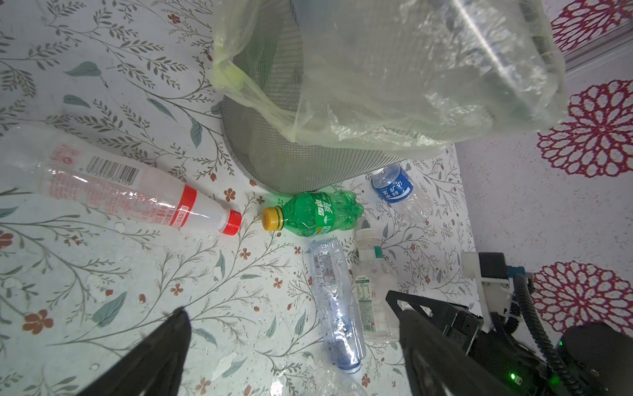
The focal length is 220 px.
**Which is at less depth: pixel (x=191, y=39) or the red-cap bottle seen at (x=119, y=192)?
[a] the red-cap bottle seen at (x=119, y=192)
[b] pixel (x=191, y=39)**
a

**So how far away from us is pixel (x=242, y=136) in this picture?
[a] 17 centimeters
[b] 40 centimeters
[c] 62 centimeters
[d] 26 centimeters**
d

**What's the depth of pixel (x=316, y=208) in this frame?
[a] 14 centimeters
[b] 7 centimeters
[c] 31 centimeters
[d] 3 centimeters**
c

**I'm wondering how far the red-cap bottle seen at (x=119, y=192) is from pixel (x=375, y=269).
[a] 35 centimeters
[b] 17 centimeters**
a

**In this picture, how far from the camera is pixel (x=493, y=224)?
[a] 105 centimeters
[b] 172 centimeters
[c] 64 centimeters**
c

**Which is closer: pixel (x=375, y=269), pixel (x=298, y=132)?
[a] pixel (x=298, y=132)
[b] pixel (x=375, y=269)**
a

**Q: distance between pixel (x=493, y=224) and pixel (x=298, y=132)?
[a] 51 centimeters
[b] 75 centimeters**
b

